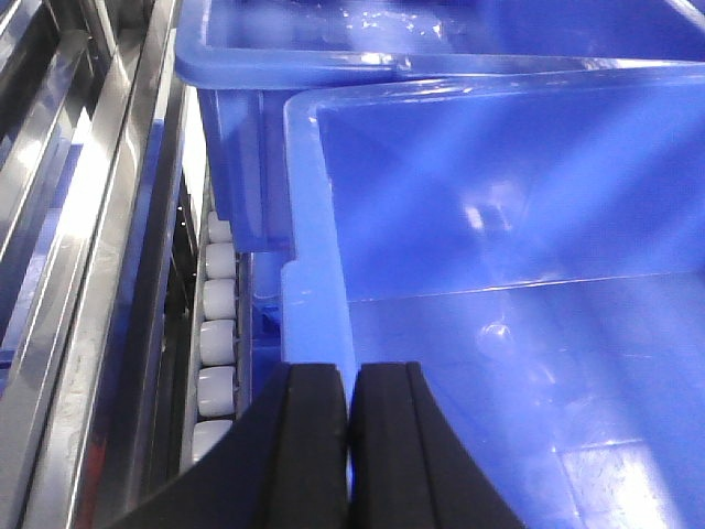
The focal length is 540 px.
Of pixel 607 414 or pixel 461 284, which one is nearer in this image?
pixel 607 414

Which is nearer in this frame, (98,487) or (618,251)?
(98,487)

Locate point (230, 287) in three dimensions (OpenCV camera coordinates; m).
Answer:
(-0.083, 0.035, 0.418)

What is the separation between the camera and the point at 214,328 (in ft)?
1.278

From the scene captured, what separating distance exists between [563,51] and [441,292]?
285 mm

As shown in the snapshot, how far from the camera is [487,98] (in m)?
0.293

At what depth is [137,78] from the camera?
585 millimetres

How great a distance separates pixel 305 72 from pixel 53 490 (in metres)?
0.260

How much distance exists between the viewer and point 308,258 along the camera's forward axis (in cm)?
21.2

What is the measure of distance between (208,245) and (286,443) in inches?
15.06

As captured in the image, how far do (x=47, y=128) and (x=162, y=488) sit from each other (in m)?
0.563

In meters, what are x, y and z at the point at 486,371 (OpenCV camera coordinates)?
(0.097, 0.086, 0.363)

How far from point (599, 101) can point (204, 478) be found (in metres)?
0.298

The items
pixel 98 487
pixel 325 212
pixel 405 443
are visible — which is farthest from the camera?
pixel 98 487

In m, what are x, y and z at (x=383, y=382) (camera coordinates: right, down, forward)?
(0.008, 0.026, 0.101)

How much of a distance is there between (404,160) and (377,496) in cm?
25.5

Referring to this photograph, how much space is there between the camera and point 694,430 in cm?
33.7

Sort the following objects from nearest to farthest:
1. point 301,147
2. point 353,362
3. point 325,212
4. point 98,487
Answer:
point 353,362 < point 325,212 < point 301,147 < point 98,487

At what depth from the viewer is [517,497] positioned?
1.026 feet

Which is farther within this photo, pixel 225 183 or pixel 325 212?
pixel 225 183

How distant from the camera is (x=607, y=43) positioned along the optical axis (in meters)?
0.458

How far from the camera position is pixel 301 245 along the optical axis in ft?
0.715

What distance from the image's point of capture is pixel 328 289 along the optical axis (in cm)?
20.3
